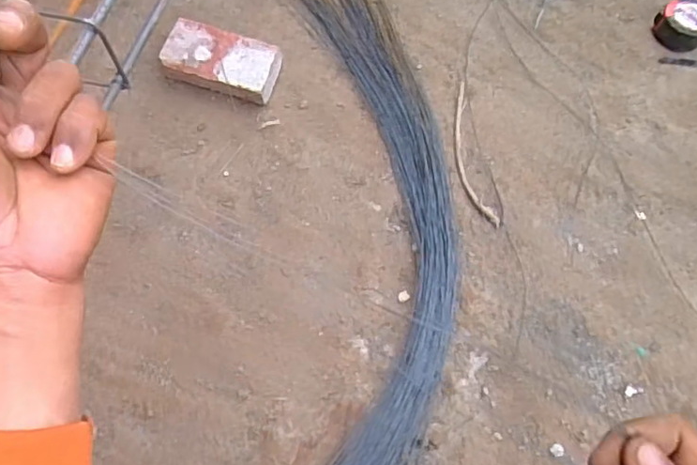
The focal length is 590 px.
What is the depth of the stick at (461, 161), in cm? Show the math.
Edge pixels: (459, 80), (496, 227)
True span ≈ 19.8 cm
Span in the image = √((496 − 459)² + (227 − 80)²) = 152 px
Depth = focal length × true span / span in the image = 590 × 19.8 / 152 = 76.9 cm
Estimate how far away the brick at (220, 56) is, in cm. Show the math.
Edge pixels: (162, 44), (277, 80)
True span ≈ 16.8 cm
Span in the image = √((277 − 162)² + (80 − 44)²) = 121 px
Depth = focal length × true span / span in the image = 590 × 16.8 / 121 = 81.9 cm
